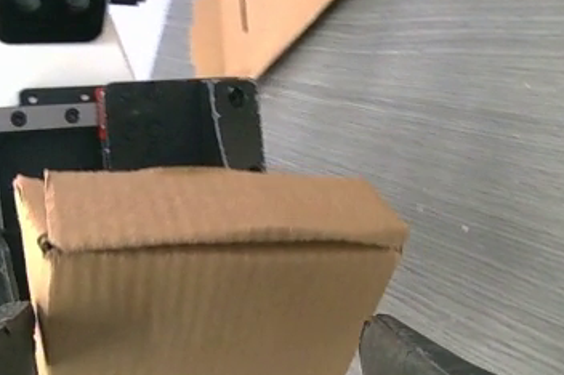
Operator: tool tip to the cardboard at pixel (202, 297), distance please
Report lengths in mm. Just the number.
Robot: 10
